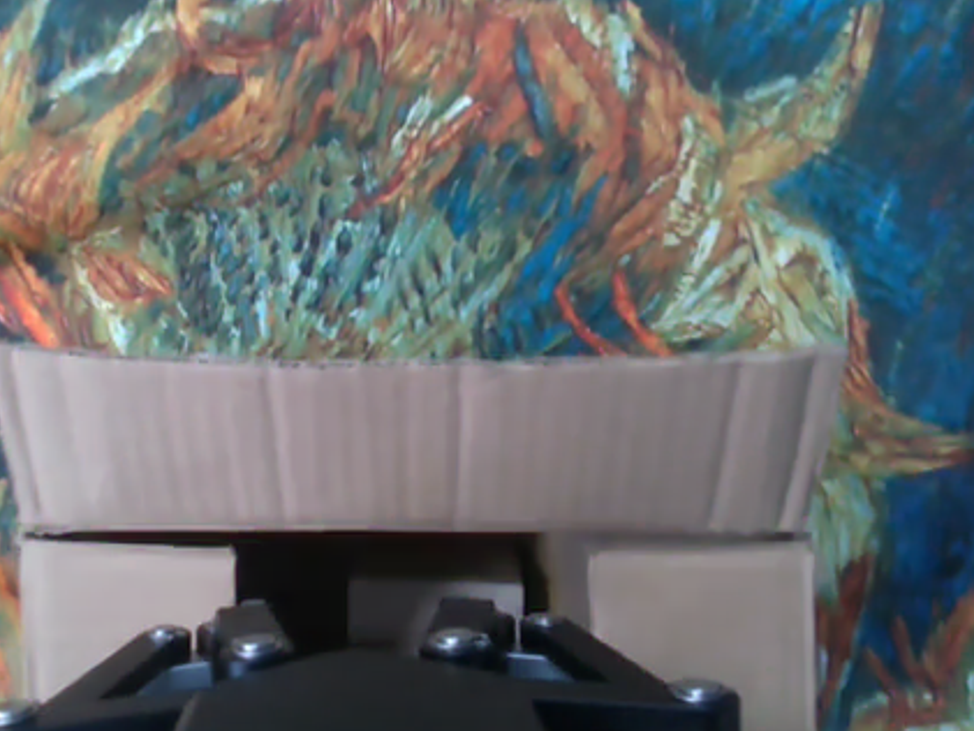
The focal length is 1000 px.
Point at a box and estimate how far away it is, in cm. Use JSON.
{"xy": [570, 445], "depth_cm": 23.3}
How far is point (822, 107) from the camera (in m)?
0.378
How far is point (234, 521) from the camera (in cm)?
25.2
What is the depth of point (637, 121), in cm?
38.2
